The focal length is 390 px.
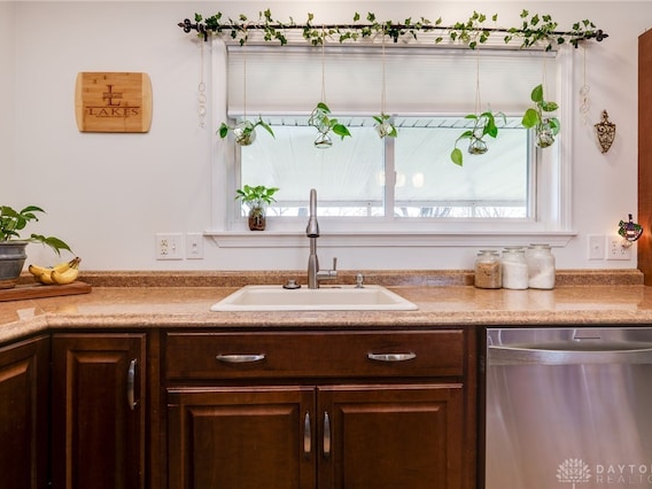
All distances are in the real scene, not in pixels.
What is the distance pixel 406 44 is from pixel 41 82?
165 cm

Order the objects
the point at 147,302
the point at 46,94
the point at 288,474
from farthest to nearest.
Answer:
the point at 46,94, the point at 147,302, the point at 288,474

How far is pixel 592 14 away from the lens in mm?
1852

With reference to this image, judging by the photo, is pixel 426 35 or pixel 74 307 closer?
pixel 74 307

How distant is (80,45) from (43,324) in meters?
1.32

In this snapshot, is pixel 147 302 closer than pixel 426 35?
Yes

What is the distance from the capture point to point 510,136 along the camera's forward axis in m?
1.94

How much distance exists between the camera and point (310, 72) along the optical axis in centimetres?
178

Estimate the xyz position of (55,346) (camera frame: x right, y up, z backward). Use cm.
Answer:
(-78, -29, -110)

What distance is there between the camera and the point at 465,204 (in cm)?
193

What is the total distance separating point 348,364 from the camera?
1.14m

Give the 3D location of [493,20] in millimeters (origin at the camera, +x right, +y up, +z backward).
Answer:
(748, 1007, -1769)

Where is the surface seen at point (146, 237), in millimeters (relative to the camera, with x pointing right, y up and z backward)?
(-814, 34, -1748)

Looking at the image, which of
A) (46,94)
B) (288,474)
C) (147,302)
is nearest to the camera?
(288,474)

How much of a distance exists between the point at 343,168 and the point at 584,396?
4.20ft

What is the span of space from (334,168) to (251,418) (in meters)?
1.19

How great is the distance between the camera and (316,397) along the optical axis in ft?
3.73

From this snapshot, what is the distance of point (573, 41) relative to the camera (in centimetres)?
181

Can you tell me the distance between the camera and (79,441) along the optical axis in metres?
1.10

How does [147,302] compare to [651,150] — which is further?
[651,150]

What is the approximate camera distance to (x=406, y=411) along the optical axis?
1.14 metres

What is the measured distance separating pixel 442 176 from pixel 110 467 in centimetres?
174

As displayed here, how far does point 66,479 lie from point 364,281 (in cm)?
124
